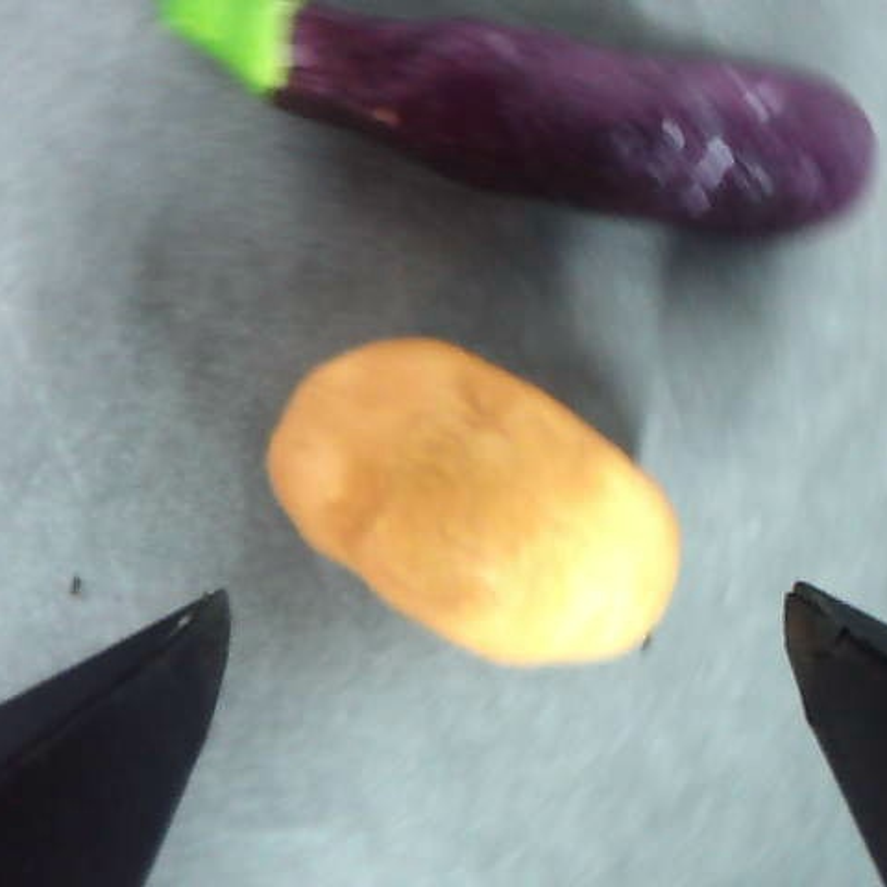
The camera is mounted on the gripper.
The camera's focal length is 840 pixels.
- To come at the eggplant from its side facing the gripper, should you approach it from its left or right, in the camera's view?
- left
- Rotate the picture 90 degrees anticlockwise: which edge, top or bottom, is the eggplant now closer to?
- top
